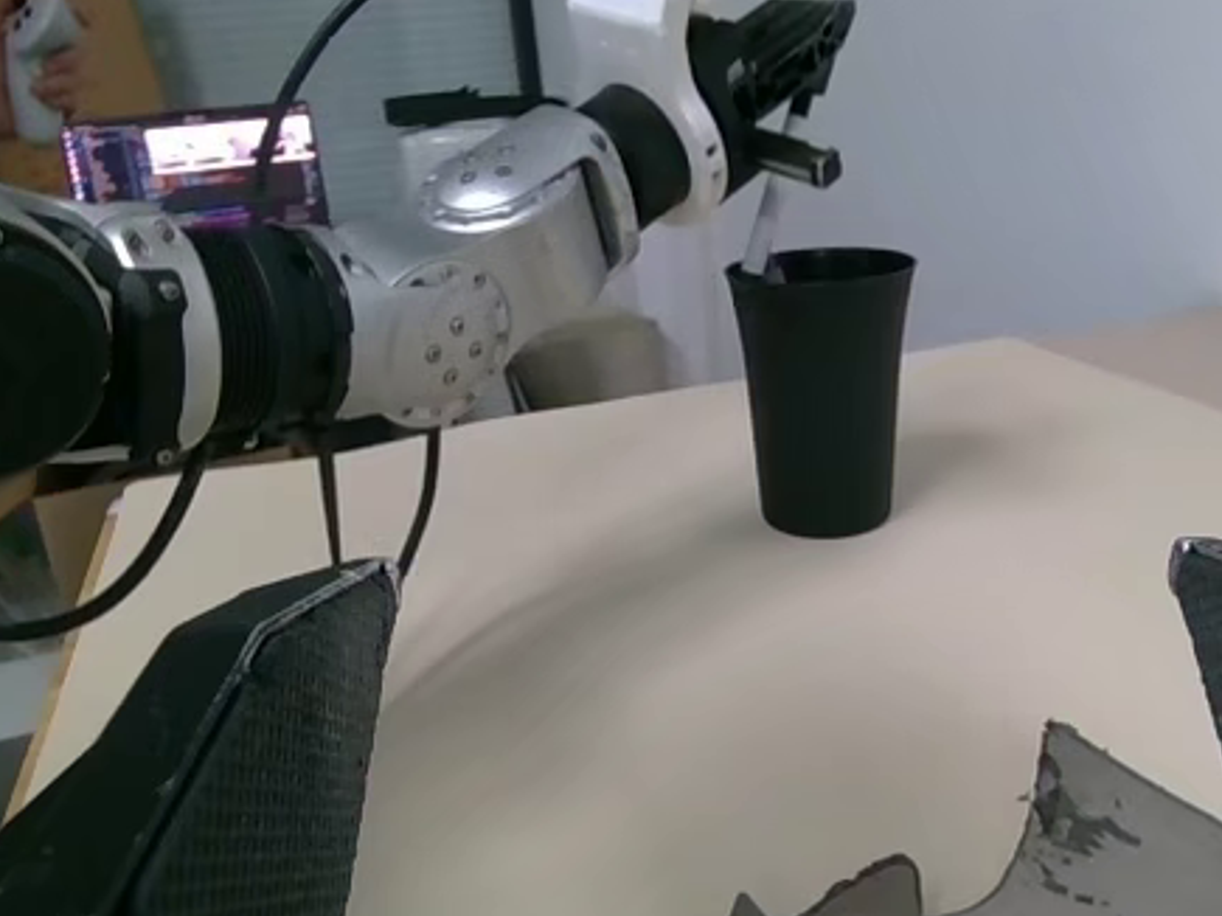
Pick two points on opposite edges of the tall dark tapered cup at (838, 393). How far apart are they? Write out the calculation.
True size: about 6.6 cm
Opposite edges: (748, 393), (897, 393)
Size in the image = 897 - 748 = 149 px
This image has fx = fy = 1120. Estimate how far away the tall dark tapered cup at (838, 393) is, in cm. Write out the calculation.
Distance = focal length * true size / size in the image = 1120 * 6.6 / 149 = 49.6 cm
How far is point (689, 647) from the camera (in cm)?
41.5
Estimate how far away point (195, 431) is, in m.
0.292
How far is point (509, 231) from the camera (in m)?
0.344
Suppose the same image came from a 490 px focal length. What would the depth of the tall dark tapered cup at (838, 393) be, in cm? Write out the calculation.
Distance = focal length * true size / size in the image = 490 * 6.6 / 149 = 21.7 cm
